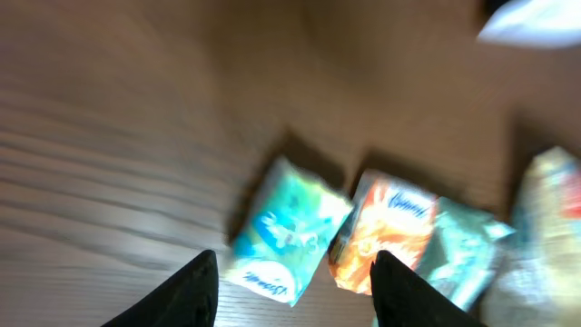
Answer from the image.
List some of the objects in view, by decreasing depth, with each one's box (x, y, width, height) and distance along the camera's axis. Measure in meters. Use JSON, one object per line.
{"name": "clear plastic snack bag", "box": [482, 148, 99, 179], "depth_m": 0.216}
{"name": "teal snack packet", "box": [416, 197, 98, 114], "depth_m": 0.198}
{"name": "orange snack packet", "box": [330, 171, 108, 124], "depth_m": 0.183}
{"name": "white object", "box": [478, 0, 103, 48], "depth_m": 0.174}
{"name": "teal snack packet", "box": [224, 158, 128, 148], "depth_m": 0.167}

